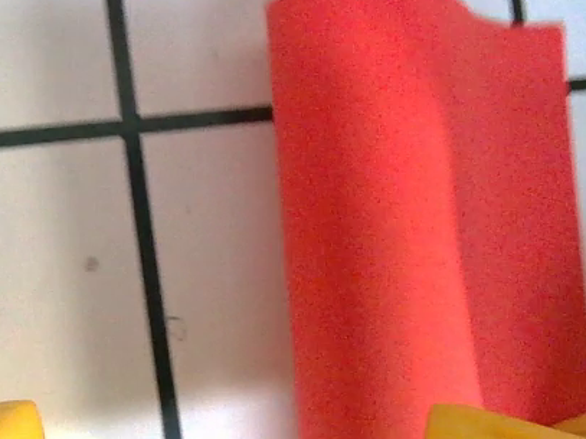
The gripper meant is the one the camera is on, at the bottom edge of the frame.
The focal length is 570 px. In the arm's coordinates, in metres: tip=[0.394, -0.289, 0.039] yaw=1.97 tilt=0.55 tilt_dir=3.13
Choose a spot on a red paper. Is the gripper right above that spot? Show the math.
Red paper: pixel (435, 277)
Where the gripper would land: (196, 386)
Error right in the image ≈ 0.044 m
Error up in the image ≈ 0.025 m
Image right, in the arm's axes = (cos(yaw), sin(yaw)) = (cos(1.97), sin(1.97)) = (-0.389, 0.921)
Image up, in the arm's axes = (-sin(yaw), cos(yaw)) = (-0.921, -0.389)
Move = error right · image right + error up · image up = 0.044 · (-0.389, 0.921) + 0.025 · (-0.921, -0.389) = (-0.040, 0.031) m
New position = tip + move = (0.394, -0.289) + (-0.040, 0.031) = (0.354, -0.258) m
Length of the move = √((-0.040)² + 0.031²) = 0.051 m
Lined up (within 0.02 m)? 0.051 ≥ 0.02, so no
